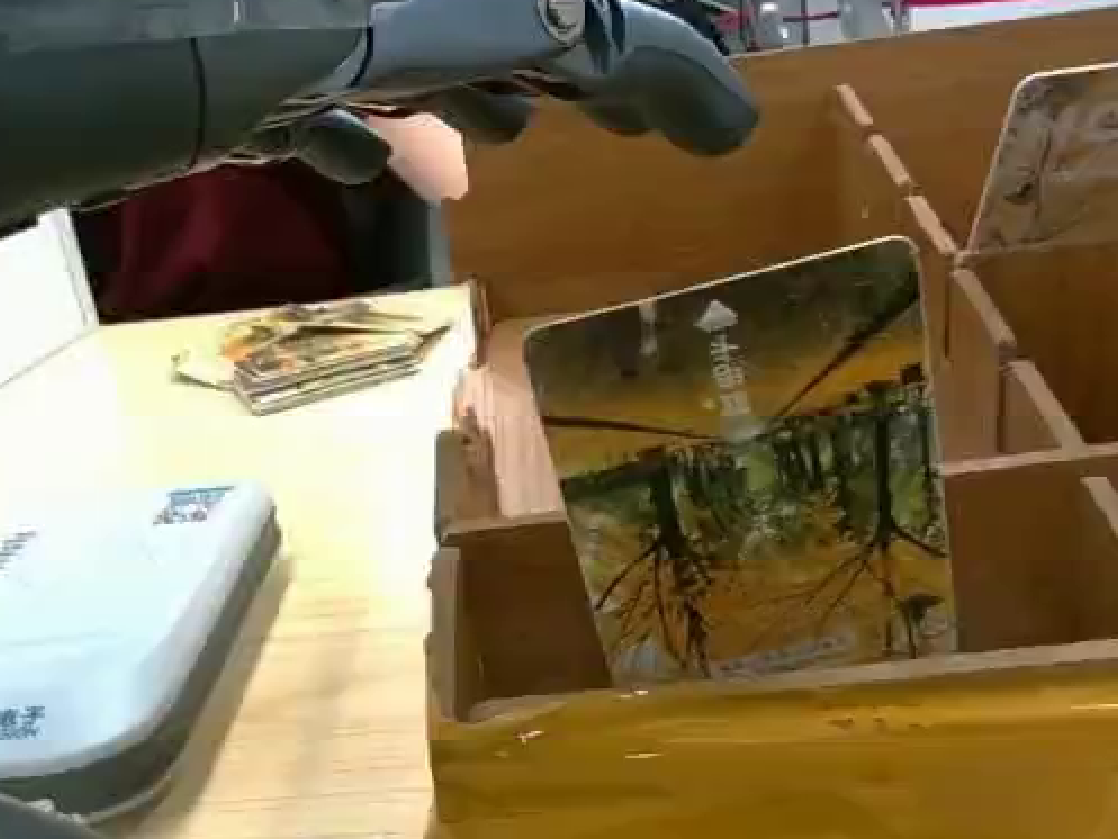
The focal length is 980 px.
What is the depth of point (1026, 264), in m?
0.19
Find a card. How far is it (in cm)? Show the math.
Location: (736, 390)
Edge pixels: (561, 486), (934, 444)
Apparent size = sqrt((934 - 561)^2 + (486 - 444)^2) = 375 px
True size: about 5.4 cm
Distance = focal length * true size / apparent size = 980 * 5.4 / 375 = 14.1 cm
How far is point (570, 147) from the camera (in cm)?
25.1
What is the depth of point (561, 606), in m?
0.15
